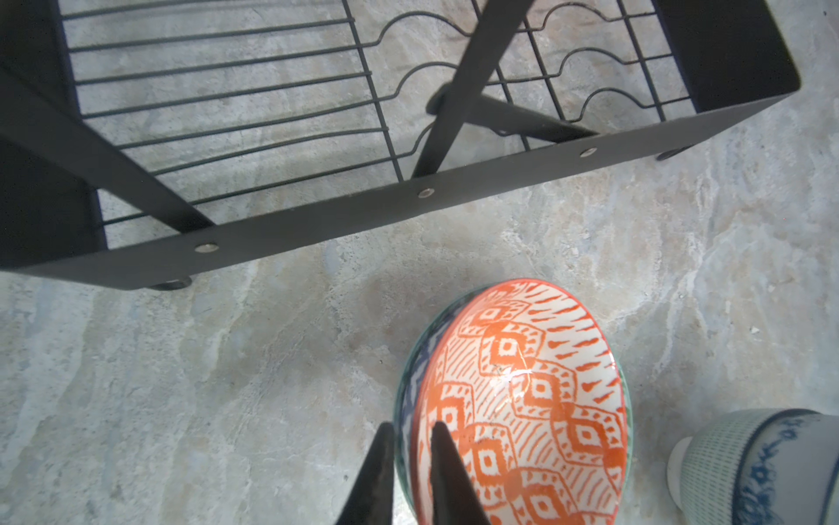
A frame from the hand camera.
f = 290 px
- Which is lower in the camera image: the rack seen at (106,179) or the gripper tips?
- the gripper tips
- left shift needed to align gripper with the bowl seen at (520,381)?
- no
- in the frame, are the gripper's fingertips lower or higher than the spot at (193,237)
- lower
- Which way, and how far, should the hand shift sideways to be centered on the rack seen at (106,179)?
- 0.074 meters left
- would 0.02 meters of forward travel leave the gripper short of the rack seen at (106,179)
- no
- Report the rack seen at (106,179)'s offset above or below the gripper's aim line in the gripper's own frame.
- 0.074 meters up
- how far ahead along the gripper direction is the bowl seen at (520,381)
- roughly 0.055 meters
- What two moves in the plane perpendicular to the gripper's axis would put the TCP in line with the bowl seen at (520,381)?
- 0.058 meters right, then 0.037 meters down
